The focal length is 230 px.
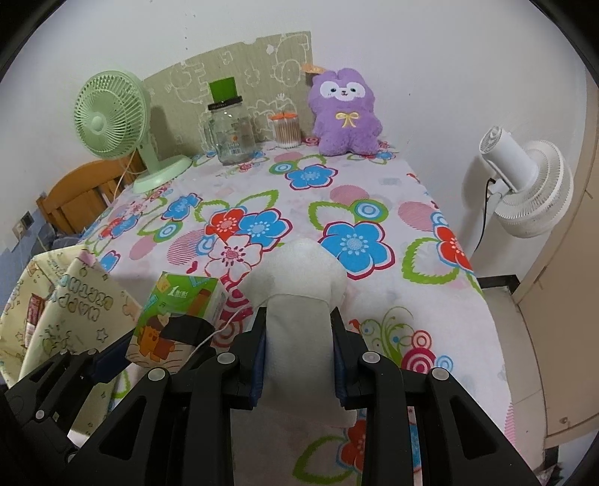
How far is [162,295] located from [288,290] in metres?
0.09

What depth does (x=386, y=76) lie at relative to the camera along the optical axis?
15.26 inches

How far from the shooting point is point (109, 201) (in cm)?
64.7

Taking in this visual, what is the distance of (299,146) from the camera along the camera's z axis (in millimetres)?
471

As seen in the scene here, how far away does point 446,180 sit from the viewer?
554 mm

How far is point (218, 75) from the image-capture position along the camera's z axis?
0.41 m

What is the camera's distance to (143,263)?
257 millimetres

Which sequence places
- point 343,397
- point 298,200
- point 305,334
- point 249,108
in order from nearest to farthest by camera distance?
point 343,397, point 305,334, point 298,200, point 249,108

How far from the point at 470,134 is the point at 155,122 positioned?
0.89 meters

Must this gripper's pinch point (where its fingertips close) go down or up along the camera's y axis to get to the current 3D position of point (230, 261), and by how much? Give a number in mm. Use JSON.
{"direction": "up", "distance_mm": 31}

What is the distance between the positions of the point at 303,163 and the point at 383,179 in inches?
5.94

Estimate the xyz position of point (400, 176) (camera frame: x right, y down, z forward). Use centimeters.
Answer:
(16.5, -12.9, 32.9)

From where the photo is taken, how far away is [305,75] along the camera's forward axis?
0.41 meters

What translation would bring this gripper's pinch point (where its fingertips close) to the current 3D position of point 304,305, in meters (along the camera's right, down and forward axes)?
(0.002, -0.016, -0.036)

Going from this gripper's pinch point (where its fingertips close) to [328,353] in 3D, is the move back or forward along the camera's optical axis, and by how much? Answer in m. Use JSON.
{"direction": "back", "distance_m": 0.044}

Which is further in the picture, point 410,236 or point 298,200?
point 298,200

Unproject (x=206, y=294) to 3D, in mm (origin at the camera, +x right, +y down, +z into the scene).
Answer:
(-57, 23, 134)

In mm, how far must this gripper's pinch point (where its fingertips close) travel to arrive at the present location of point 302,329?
41

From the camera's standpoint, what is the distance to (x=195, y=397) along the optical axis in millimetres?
56

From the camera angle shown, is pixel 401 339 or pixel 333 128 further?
pixel 333 128

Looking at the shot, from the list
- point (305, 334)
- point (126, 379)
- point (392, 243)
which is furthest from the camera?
point (392, 243)

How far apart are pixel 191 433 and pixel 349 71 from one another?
57.8cm

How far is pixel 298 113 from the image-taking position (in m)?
0.48

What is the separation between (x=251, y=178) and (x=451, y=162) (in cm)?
55.2

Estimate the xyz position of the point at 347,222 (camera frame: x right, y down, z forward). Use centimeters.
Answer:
(5.7, -3.9, 25.9)

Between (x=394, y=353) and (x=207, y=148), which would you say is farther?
(x=207, y=148)

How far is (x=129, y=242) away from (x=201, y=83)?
0.43m
